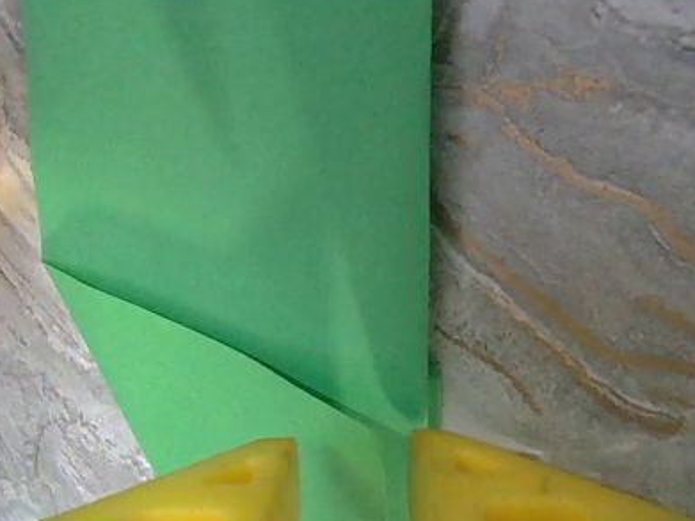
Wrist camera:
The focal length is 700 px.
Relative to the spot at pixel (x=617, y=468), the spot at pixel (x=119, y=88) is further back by 1.6 in.
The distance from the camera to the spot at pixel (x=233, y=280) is 4.8 in.
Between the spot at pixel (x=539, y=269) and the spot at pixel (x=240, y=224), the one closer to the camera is the spot at pixel (x=539, y=269).
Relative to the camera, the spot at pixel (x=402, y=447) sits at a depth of 4.2 in.
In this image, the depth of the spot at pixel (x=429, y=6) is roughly 3.5 in.
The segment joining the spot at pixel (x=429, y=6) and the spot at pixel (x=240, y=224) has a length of 2.0 in.
